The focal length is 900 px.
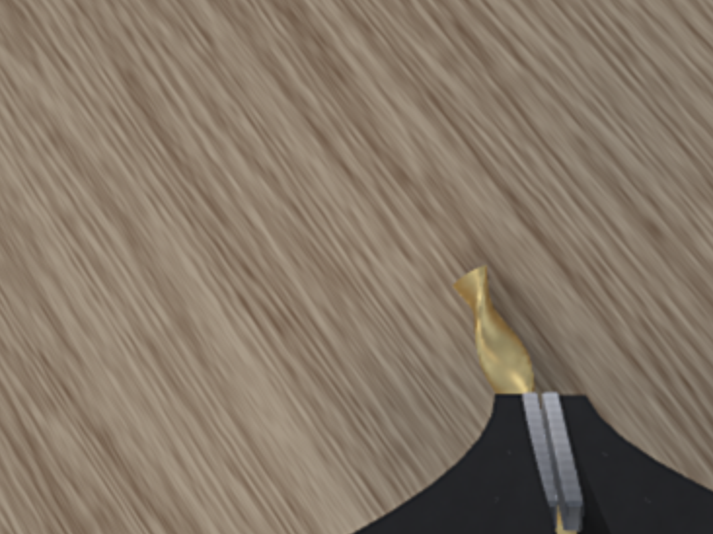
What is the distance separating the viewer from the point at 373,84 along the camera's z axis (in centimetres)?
24.7

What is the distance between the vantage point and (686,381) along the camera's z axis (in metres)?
0.208

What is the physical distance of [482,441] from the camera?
121mm

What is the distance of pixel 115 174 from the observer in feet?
0.869

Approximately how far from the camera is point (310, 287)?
241 millimetres

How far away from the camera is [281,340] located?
9.46 inches

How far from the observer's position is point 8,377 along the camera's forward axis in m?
0.262

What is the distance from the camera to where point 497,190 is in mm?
231

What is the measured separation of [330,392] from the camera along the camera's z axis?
0.766ft
